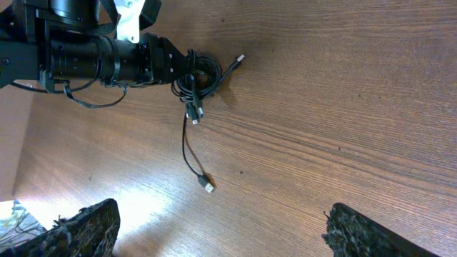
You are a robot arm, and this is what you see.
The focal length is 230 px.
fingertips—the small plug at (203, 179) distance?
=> The gap from the gripper tips to the small plug at (203, 179) is around 298 millimetres.
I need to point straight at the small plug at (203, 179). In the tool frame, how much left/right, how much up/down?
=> To center the small plug at (203, 179) on the tool axis, the gripper moves 39 millimetres to the left and 167 millimetres down.
